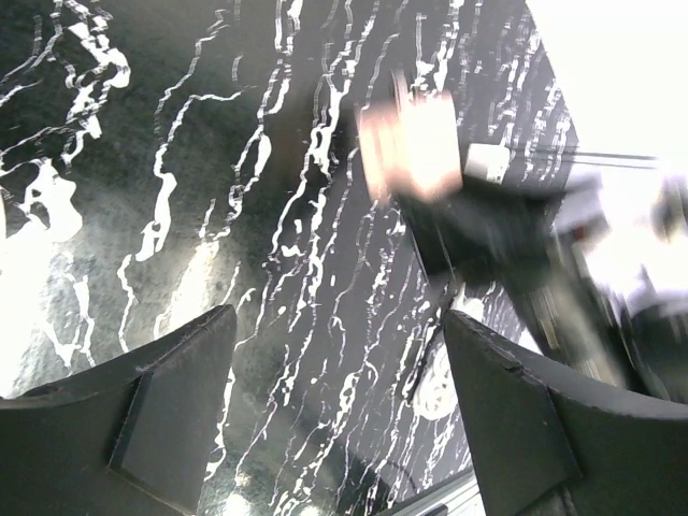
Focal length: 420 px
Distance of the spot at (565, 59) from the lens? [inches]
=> 25.0 inches
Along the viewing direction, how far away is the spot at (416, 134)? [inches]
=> 11.2 inches
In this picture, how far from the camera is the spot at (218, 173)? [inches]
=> 10.4 inches
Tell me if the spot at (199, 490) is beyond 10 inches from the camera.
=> no
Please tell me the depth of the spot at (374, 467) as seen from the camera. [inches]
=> 20.4 inches
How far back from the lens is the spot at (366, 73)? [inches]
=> 13.5 inches
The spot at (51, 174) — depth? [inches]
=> 7.8 inches
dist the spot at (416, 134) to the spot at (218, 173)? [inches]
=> 5.3 inches
